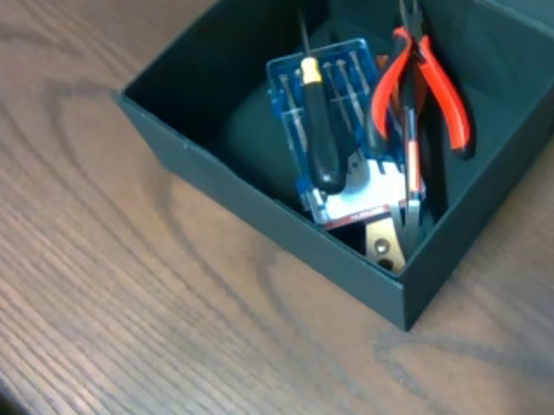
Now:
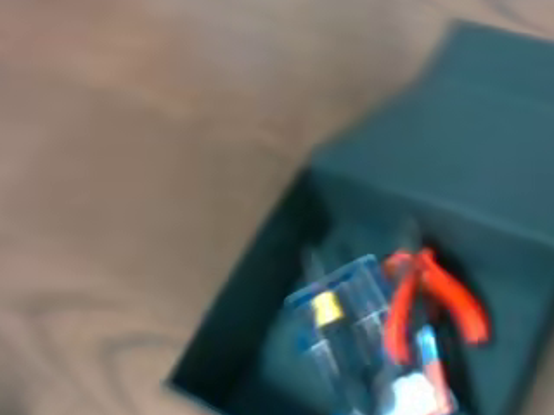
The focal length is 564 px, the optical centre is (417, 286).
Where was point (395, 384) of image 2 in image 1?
[368, 165]
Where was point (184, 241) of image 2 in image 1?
[160, 2]
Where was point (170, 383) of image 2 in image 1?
[122, 95]
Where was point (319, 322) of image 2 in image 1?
[299, 86]
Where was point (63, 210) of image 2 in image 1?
out of view
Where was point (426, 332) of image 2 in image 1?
[410, 119]
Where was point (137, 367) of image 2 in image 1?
[84, 117]
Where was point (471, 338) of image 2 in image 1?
[451, 141]
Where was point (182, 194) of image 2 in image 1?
out of view
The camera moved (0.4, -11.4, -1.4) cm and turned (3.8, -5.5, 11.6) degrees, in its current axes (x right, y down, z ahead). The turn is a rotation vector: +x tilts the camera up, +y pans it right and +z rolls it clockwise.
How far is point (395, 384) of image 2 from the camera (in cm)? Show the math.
Match in image 1: (368, 165)
Lens distortion: small
Corrected for the turn = (368, 165) rotated by (-3.8, 5.5, -11.6) degrees = (403, 211)
Parallax in y = 211 - 384 = -173 px
Pixels from centre = 211 - 286 = -75 px
Depth = (focal length · move down - pixels from centre · move ahead) / parallax = (564 · (-11.4) - (-75) · (-1.4)) / (-173) = (-6429.6 - 105) / (-173) = -6534.6 / (-173) = 37.8 cm
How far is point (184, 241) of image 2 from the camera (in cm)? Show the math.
Match in image 1: (160, 2)
Lens distortion: small
Corrected for the turn = (160, 2) rotated by (-3.8, 5.5, -11.6) degrees = (184, 105)
Parallax in y = 105 - 241 = -136 px
Pixels from centre = 105 - 286 = -181 px
Depth = (focal length · move down - pixels from centre · move ahead) / parallax = (564 · (-11.4) - (-181) · (-1.4)) / (-136) = (-6429.6 - 253.4) / (-136) = -6683 / (-136) = 49.1 cm
